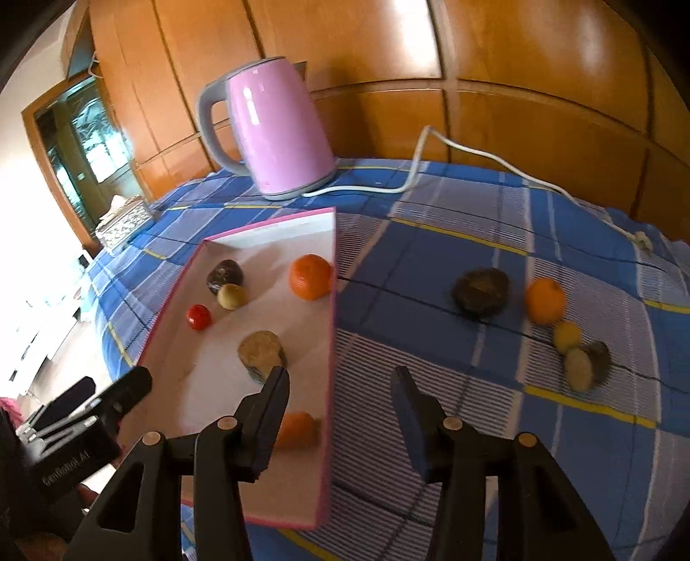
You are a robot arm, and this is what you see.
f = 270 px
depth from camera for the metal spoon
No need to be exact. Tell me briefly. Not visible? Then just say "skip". skip
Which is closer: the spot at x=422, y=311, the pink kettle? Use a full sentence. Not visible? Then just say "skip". Of the spot at x=422, y=311 and the pink kettle, the shallower in depth is the spot at x=422, y=311.
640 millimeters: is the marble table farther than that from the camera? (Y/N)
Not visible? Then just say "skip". skip
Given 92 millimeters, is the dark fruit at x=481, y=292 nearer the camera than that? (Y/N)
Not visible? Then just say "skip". N
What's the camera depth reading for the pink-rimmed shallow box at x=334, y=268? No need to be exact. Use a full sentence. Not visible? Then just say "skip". The pink-rimmed shallow box at x=334, y=268 appears at a camera distance of 217 millimeters.
